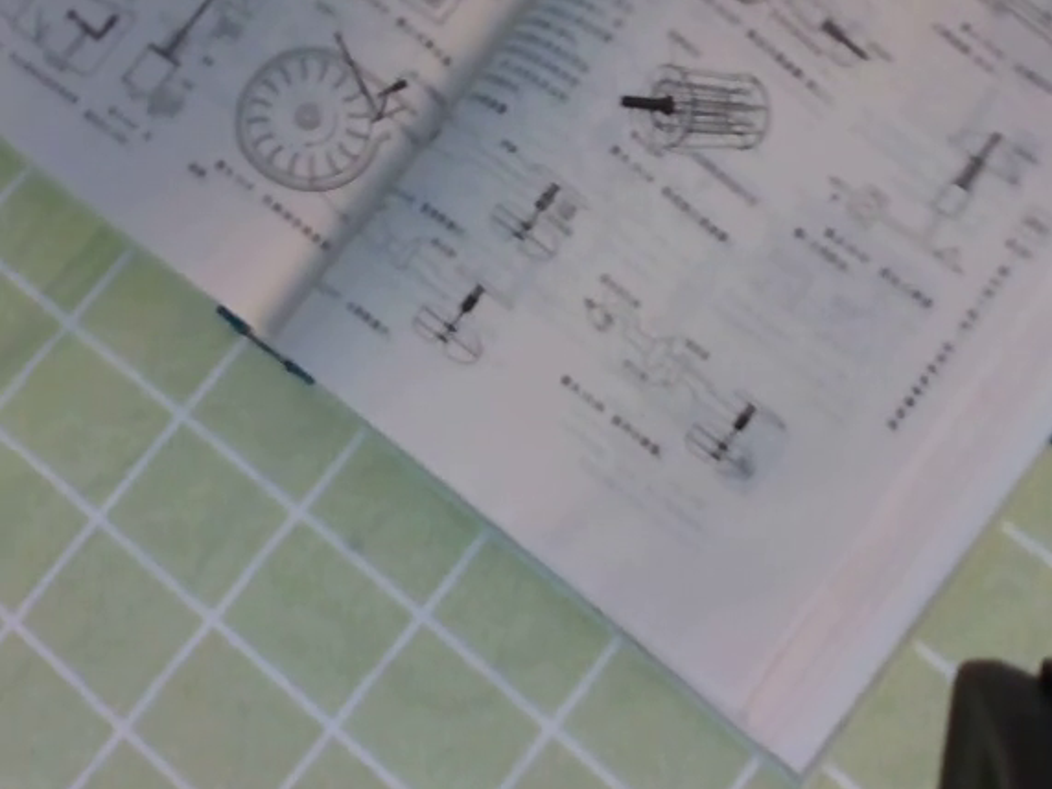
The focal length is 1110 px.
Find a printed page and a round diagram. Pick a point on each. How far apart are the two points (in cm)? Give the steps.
Printed page: at (231, 117), depth ≈ 33.7 cm
Round diagram: at (304, 117), depth ≈ 33.4 cm
Gap across the image ≈ 2.3 cm
Depth gap = 33.7 − 33.4 = 0.3 cm
Distance = √(gap across the image² + depth gap²) = √(2.3² + 0.3²) = 2.3 cm
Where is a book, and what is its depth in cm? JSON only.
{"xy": [730, 277], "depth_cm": 32.1}
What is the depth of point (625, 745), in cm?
31.3
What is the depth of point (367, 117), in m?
0.334
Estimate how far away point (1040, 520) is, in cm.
31.2
